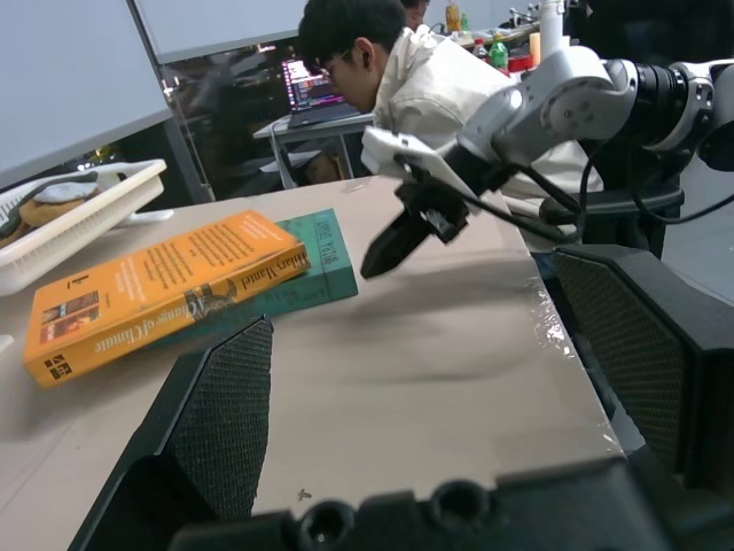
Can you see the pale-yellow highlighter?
No.
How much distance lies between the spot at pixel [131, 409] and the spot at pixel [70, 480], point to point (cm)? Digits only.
6
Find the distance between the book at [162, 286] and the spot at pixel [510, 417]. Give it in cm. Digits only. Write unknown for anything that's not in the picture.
28
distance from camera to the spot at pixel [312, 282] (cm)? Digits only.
39
